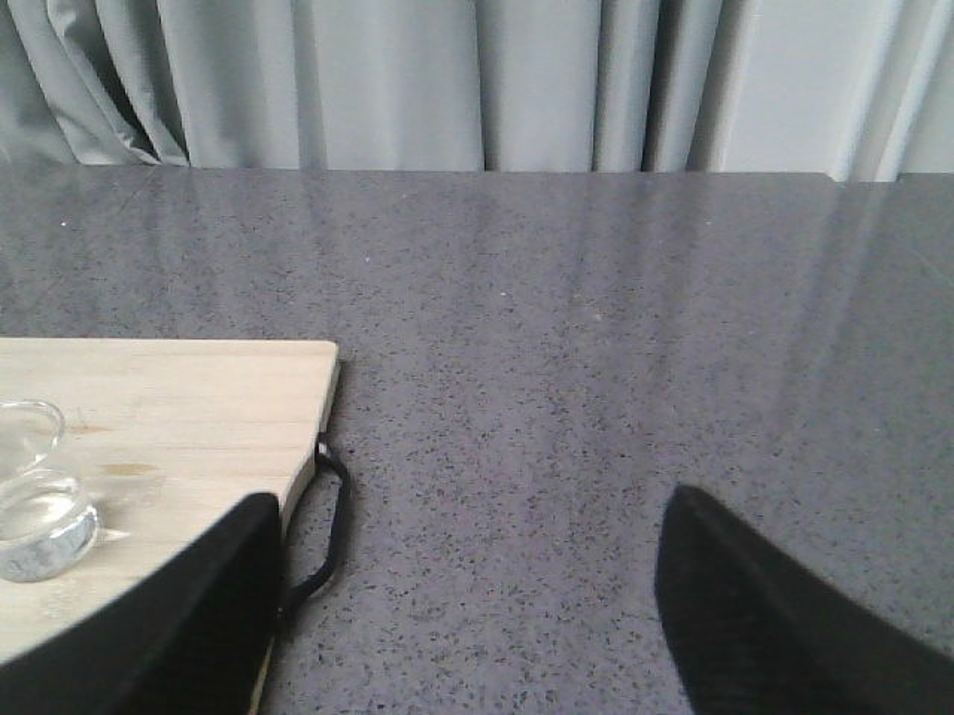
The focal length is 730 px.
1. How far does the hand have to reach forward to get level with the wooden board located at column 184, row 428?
Around 250 mm forward.
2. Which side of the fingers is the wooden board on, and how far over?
Best guess: 154 mm left.
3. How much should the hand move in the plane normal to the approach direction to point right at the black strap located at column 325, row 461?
In the gripper frame, pointing the fingers straight at the black strap located at column 325, row 461 calls for a shift of 79 mm left and 120 mm down.
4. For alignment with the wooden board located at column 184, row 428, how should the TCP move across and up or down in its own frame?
Move the gripper 154 mm left and 108 mm down.
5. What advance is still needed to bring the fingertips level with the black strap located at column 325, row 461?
236 mm ahead.
